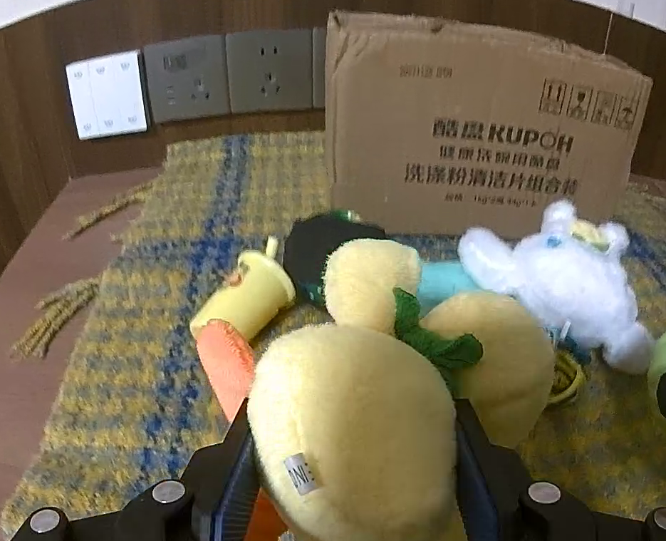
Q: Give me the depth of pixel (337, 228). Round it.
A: Around 0.24 m
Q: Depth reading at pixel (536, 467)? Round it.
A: Around 0.18 m
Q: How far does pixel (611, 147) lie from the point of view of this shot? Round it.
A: Around 0.27 m
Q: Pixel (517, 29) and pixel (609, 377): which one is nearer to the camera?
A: Pixel (609, 377)
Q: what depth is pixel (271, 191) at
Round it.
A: Around 0.38 m
